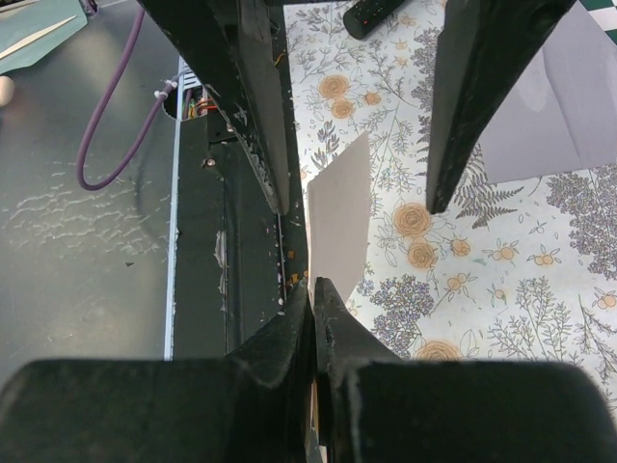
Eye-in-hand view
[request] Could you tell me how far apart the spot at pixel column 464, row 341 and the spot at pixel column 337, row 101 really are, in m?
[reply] 0.323 meters
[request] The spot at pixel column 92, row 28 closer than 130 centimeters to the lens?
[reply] yep
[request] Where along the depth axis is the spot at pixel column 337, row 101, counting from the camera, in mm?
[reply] 528 millimeters
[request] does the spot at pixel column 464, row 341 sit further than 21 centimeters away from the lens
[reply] yep
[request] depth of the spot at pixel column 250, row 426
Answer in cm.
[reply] 3.9 centimeters
